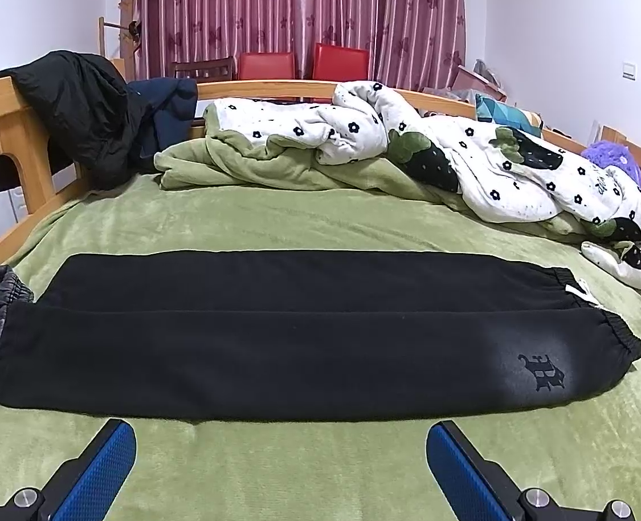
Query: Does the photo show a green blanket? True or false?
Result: True.
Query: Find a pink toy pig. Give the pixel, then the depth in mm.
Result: I can't spot any pink toy pig.
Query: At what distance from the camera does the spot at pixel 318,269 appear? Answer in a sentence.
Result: The depth of the spot at pixel 318,269 is 525 millimetres.
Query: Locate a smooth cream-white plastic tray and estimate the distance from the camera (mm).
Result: This photo doesn't show any smooth cream-white plastic tray.
